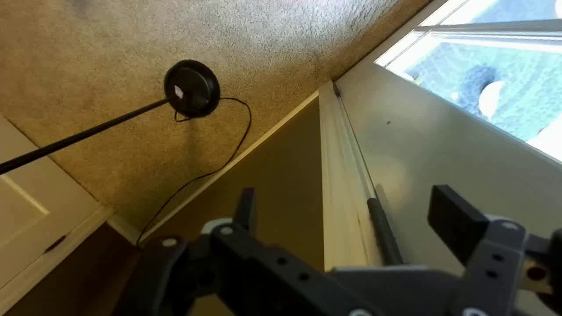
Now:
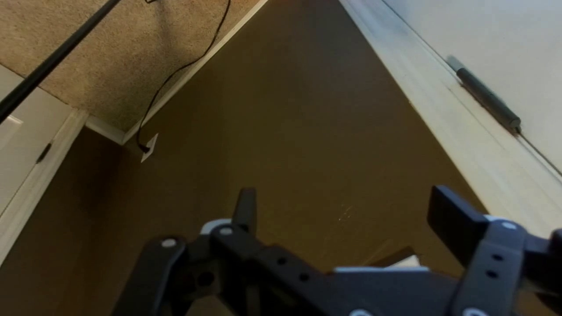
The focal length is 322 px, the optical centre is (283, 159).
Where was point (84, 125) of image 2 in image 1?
[105, 222]
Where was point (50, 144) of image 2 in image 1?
[65, 235]
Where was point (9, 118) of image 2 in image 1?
[36, 205]
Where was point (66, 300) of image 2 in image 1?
out of view
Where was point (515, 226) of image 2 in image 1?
on the gripper
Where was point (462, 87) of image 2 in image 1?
[369, 221]
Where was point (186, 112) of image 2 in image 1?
[186, 220]
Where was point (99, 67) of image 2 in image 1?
[131, 171]
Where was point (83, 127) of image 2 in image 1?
[103, 224]
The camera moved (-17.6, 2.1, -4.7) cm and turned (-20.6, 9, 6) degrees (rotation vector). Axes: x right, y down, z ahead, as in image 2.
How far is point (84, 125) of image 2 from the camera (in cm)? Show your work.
In image 1: (105, 222)
Lens distortion: small
With the camera's turn undone = (105, 222) rotated by (20.6, -9, -6) degrees = (38, 128)
Shift in x = 38 - 84 = -46 px
Pixels from centre = 38 - 283 = -245 px
Depth = (focal length * move right - pixels from centre * move ahead) / shift = (322 * (-17.6) - (-245) * (-4.7)) / (-46) = (-5667.2 - 1151.5) / (-46) = -6818.7 / (-46) = 148.2 cm
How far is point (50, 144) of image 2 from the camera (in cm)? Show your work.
In image 1: (65, 235)
Lens distortion: small
With the camera's turn undone = (65, 235) rotated by (20.6, -9, -6) degrees = (-4, 147)
Shift in x = -4 - 50 = -54 px
Pixels from centre = -4 - 283 = -287 px
Depth = (focal length * move right - pixels from centre * move ahead) / shift = (322 * (-17.6) - (-287) * (-4.7)) / (-54) = (-5667.2 - 1348.9) / (-54) = -7016.1 / (-54) = 129.9 cm
